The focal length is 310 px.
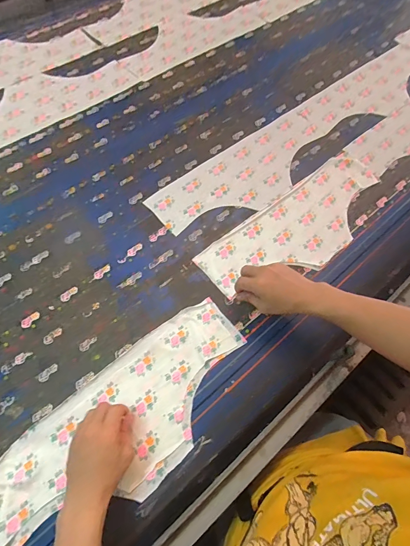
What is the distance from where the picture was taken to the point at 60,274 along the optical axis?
609 mm

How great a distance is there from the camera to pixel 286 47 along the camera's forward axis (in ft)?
3.131

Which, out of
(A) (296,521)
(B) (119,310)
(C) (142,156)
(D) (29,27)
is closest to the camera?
(A) (296,521)

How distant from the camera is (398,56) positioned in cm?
90.1

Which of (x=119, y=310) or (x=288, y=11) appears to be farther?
(x=288, y=11)

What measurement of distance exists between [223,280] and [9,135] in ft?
2.014

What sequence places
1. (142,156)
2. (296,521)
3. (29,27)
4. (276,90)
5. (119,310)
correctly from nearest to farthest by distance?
(296,521) → (119,310) → (142,156) → (276,90) → (29,27)

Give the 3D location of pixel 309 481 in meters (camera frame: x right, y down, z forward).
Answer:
(0.140, 0.280, 0.394)

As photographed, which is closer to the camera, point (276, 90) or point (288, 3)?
point (276, 90)

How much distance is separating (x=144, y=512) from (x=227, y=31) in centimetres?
119.6

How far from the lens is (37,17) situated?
0.994 m

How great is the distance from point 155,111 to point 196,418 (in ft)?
2.371

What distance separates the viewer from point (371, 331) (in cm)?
42.5

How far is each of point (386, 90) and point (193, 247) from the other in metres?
0.693

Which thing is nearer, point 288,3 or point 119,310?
point 119,310

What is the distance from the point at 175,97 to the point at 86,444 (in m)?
0.809

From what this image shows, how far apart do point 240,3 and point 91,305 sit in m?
1.072

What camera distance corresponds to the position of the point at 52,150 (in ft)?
2.479

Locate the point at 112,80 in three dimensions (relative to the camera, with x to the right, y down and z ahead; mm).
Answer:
(-239, -499, 869)

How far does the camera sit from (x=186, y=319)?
56.4cm

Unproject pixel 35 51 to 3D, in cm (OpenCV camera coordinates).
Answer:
(-45.4, -59.4, 91.4)

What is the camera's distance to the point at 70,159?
29.27 inches

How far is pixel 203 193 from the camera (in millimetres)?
701
